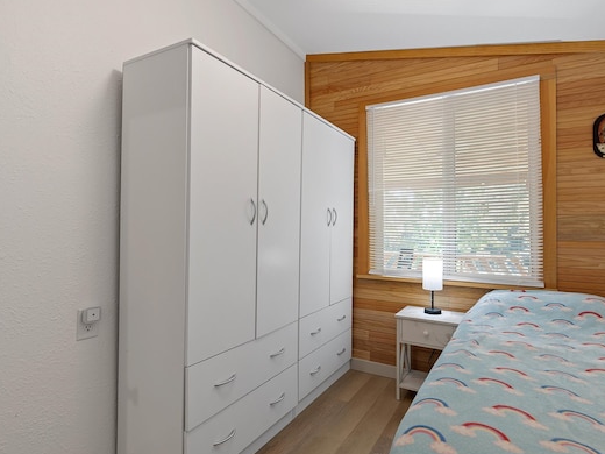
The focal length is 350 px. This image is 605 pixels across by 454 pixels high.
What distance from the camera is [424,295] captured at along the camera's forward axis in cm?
268

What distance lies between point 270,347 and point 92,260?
3.20 feet

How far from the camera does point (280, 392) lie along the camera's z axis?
2.03 metres

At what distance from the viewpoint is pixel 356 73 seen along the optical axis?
298cm

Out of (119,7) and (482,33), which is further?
(482,33)

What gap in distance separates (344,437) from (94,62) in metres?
2.33

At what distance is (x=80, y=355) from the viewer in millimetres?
1568

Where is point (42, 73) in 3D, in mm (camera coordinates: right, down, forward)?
(-1038, -613, 1456)

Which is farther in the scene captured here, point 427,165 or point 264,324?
point 427,165

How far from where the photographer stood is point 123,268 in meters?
1.66

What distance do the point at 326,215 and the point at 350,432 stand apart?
1380 millimetres

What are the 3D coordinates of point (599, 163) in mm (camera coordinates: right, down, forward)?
(1892, -403, 2112)

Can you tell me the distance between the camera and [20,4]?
139cm

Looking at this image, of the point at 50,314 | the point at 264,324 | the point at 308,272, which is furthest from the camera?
the point at 308,272

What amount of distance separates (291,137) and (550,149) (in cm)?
172

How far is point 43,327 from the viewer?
146 cm

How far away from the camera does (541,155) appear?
2272 millimetres

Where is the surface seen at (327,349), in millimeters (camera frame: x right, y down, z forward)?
(189, 899, 2546)

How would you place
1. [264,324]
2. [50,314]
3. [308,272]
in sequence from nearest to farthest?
1. [50,314]
2. [264,324]
3. [308,272]

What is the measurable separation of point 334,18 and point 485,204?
170 cm

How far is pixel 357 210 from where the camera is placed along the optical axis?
2.99 m

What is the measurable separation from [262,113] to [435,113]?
4.97 feet

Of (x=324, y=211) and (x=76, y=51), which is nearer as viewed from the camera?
(x=76, y=51)
